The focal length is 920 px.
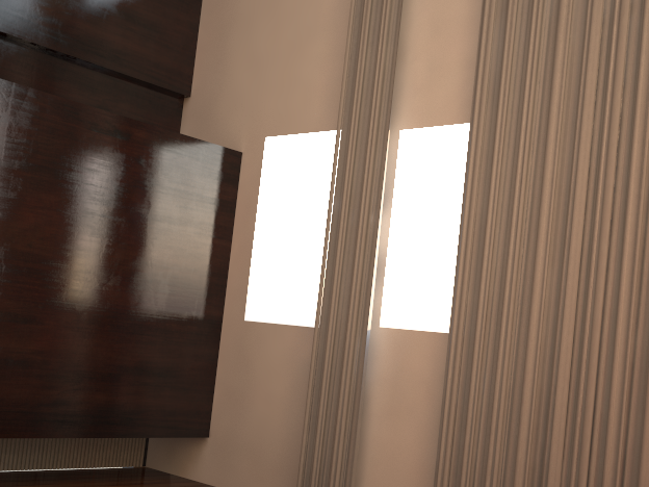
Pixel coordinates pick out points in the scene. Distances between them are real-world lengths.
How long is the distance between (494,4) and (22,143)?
2462 millimetres

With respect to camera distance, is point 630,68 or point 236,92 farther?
point 236,92

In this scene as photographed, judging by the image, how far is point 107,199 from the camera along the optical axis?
16.7 feet

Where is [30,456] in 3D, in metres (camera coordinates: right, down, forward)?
(-1.73, 1.25, 5.39)

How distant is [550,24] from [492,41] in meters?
0.32

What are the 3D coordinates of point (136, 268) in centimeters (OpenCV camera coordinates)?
(-106, 15, 523)

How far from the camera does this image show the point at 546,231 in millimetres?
4166

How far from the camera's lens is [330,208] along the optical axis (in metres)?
5.09

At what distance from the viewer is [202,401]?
559 cm

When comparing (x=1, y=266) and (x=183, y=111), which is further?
(x=183, y=111)

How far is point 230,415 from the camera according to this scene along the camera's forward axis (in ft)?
18.1

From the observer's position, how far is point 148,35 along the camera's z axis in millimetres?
6007

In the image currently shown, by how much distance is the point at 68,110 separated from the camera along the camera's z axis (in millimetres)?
4910

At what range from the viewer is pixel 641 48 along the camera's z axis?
4.00 meters

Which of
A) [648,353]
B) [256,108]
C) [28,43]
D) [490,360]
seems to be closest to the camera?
[648,353]

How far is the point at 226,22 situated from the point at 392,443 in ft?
9.95

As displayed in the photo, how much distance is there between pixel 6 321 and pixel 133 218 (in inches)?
37.0

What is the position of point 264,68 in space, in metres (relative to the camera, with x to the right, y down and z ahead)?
(-0.37, -1.09, 5.80)

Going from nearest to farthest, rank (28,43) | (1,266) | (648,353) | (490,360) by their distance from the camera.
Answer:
1. (648,353)
2. (490,360)
3. (1,266)
4. (28,43)

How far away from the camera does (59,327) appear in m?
4.88

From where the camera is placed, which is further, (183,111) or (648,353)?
(183,111)

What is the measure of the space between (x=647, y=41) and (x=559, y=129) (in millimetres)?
522

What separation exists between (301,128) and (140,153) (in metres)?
0.95
